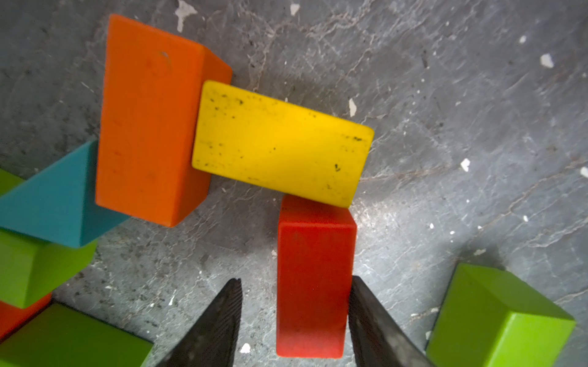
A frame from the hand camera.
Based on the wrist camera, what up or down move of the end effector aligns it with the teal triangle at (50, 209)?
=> Target offset 4.5cm up.
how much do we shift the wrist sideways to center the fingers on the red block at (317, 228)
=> That's 0.9cm to the right.
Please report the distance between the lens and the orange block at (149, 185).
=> Depth: 7.1cm.
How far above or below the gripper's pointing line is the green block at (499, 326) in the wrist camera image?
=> Just 0.7cm down.
